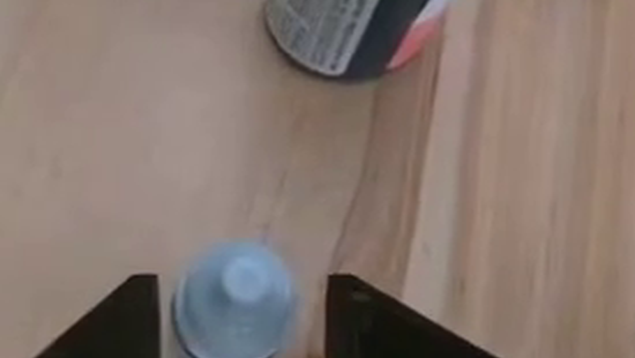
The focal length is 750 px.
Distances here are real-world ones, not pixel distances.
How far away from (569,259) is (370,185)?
3.9 centimetres

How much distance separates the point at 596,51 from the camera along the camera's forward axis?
0.167 metres

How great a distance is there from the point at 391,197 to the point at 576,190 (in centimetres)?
3.6

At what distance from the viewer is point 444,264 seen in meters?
0.147

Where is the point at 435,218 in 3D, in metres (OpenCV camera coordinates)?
(0.022, 0.007, 0.149)

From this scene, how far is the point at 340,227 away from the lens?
145 millimetres

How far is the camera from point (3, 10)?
0.147m

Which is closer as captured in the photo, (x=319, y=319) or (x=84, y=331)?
(x=84, y=331)

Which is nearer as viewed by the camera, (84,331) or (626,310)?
(84,331)

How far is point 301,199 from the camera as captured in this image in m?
0.146

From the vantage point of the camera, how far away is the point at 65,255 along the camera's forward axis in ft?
0.440

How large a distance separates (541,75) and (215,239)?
75 millimetres

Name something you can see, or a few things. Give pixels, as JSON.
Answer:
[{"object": "tiny white-capped bottle", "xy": [232, 308]}]

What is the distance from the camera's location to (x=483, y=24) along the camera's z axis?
0.165 m

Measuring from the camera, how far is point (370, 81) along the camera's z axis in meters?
0.156

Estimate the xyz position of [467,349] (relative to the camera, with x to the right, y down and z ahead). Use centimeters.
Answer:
(1.5, 1.8, 8.4)

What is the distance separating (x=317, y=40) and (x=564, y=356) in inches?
2.87
